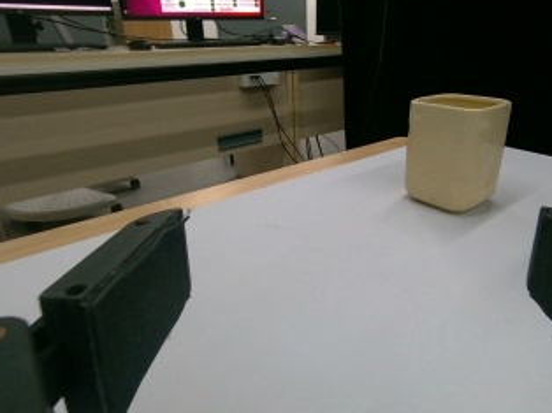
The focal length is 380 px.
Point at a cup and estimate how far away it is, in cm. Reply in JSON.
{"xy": [457, 136], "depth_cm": 36.4}
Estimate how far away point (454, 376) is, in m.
0.212
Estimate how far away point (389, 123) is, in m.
1.484
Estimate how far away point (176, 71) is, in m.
1.055
